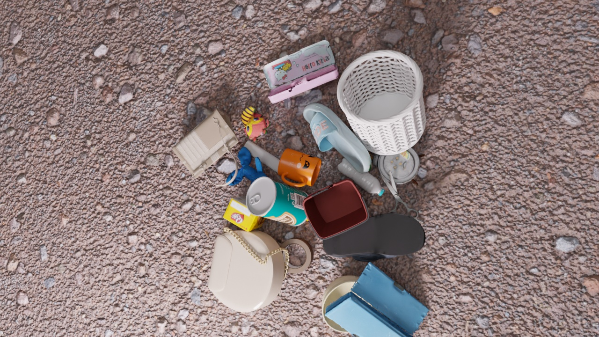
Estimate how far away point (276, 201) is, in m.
1.062
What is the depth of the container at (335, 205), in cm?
105.7
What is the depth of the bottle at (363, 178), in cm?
112.9
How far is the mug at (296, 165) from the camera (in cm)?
114.0
